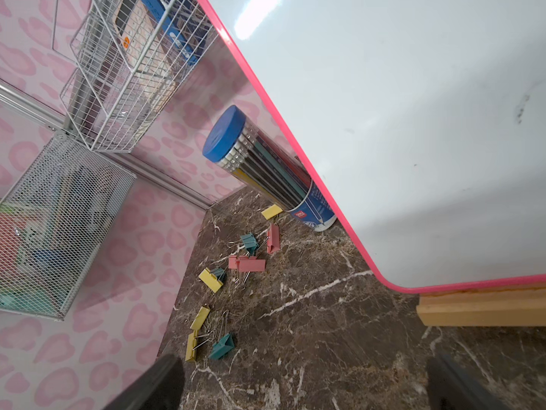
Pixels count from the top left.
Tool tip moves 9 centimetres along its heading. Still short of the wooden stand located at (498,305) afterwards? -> no
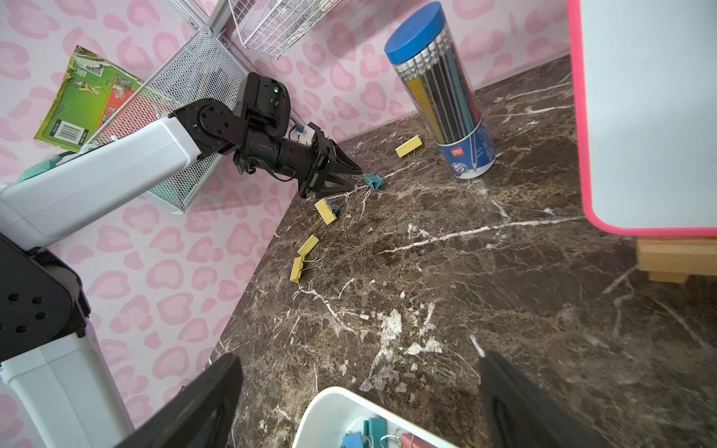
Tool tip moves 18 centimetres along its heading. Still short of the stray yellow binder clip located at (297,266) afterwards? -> yes
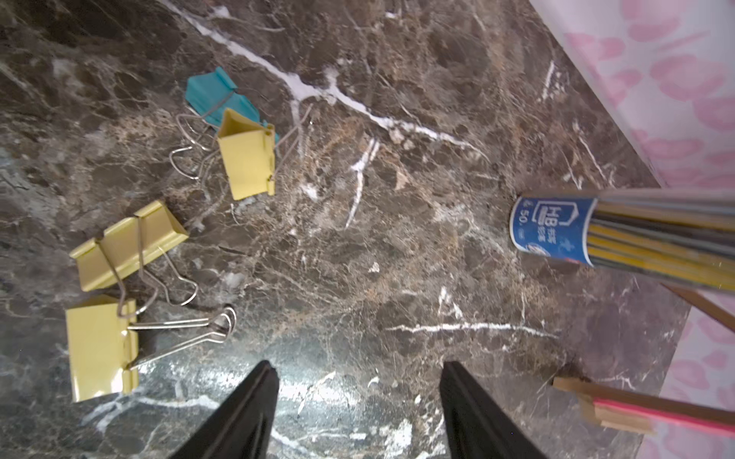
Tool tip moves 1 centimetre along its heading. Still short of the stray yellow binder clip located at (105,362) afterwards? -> yes
